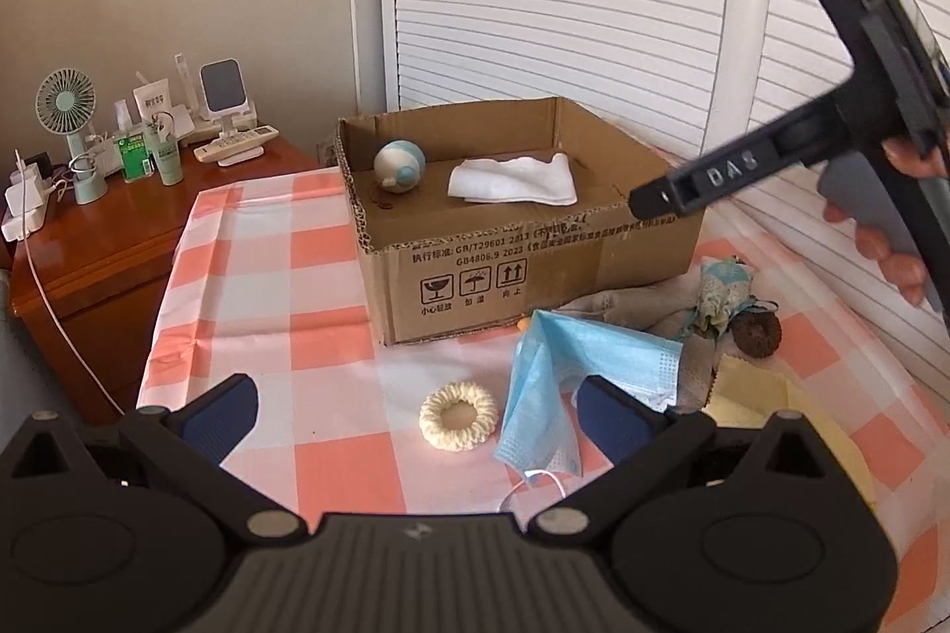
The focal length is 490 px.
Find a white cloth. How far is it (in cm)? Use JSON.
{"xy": [480, 181], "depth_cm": 42.1}
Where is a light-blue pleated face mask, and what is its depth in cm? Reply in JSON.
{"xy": [560, 350], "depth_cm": 26.1}
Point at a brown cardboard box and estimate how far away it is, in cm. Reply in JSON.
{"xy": [447, 264], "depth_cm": 28.0}
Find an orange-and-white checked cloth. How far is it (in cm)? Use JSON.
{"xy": [263, 297], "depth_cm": 35.3}
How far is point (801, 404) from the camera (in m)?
0.237
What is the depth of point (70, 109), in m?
0.564
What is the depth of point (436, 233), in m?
0.381
